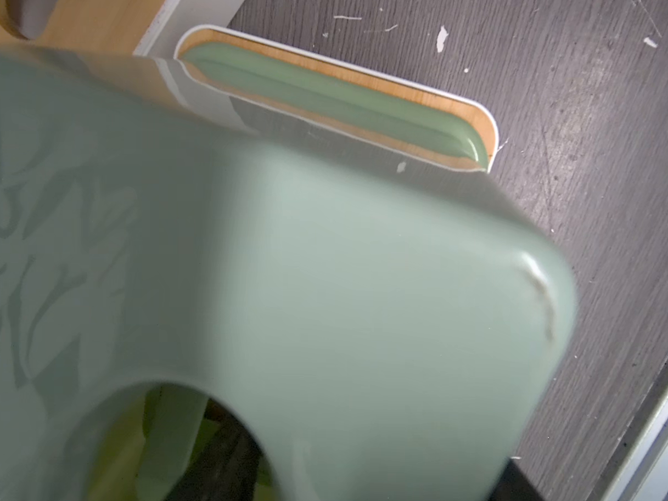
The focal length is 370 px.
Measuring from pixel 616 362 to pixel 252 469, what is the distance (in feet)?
0.94

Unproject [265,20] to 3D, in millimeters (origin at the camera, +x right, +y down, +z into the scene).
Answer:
(-42, -133, 217)

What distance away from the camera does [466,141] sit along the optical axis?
0.13 meters

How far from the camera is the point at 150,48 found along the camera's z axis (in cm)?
17.7

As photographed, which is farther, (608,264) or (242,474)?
(608,264)

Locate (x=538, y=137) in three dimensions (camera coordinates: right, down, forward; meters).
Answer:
(0.127, -0.066, 0.219)

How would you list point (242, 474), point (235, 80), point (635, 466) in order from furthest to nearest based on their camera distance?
1. point (635, 466)
2. point (235, 80)
3. point (242, 474)

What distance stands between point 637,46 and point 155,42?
0.26 m

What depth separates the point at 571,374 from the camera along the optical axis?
27.0 centimetres

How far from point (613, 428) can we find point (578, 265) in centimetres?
13.1

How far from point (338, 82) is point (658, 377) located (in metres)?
0.30

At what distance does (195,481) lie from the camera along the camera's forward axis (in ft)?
0.23

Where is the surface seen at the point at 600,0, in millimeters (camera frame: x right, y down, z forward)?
(149, -131, 191)

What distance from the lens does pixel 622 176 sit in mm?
220

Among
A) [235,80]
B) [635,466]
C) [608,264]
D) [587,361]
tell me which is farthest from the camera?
[635,466]

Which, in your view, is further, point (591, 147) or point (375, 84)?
point (591, 147)

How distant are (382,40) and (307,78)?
111 mm

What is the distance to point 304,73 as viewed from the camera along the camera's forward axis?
0.13 meters

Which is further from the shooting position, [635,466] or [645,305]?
[635,466]

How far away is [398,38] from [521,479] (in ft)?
0.69

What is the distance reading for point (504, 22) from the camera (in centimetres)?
20.1

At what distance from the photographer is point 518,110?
0.706 feet

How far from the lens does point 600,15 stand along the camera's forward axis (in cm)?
19.3
